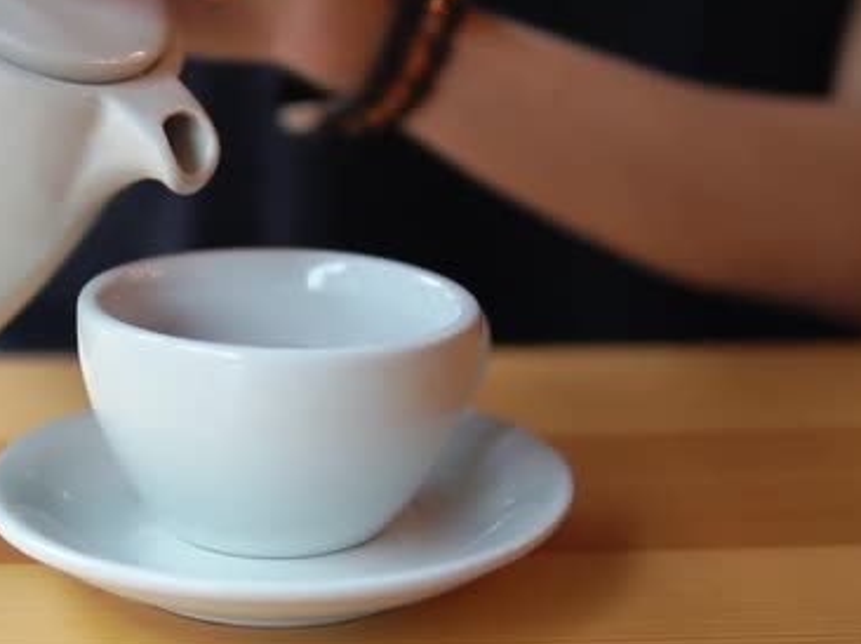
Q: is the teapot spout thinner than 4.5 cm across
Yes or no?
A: Yes.
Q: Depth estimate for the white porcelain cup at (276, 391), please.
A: 44.7 cm.
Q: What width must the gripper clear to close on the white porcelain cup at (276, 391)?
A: 8.8 cm.
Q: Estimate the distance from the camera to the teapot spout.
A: 45.4 cm.
